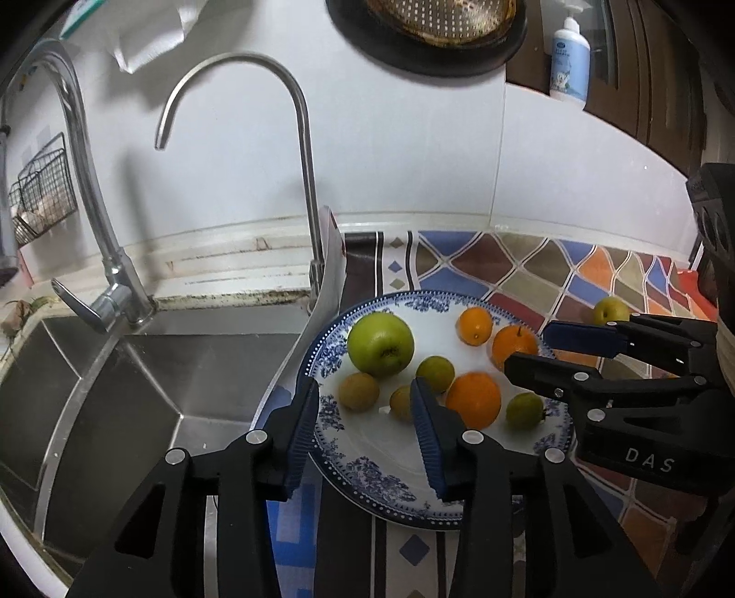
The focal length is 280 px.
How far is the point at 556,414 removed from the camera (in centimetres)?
17.0

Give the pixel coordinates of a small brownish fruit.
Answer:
(359,391)

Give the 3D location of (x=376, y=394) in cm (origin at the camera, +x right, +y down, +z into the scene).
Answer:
(0.9, 5.7, 19.2)

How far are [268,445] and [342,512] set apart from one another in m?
0.108

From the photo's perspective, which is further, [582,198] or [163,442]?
[582,198]

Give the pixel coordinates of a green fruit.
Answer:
(610, 311)

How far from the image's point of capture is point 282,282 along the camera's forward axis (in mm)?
338

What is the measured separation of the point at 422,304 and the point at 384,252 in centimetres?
10.1

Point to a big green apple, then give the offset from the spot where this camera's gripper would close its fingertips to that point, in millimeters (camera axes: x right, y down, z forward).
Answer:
[380,343], offset (12, -14, 64)

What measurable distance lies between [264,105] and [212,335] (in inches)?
10.73

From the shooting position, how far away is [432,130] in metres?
0.272

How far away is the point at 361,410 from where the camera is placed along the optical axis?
0.192 meters

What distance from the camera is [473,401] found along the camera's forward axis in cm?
16.0

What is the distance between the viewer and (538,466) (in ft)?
0.209

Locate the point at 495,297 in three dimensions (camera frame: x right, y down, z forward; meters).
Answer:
(0.151, -0.017, 0.299)

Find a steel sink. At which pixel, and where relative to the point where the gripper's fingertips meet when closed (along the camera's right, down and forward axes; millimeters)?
[161, 377], offset (-219, 36, 112)

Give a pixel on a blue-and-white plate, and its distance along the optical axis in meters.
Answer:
(368,488), 0.142 meters

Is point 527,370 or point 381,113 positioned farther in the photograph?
point 381,113

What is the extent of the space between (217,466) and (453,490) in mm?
70

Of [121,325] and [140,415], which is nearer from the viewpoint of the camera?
[140,415]

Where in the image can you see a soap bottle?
(570, 65)

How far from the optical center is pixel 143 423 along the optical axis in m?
0.198

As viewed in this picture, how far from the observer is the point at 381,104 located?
0.253m
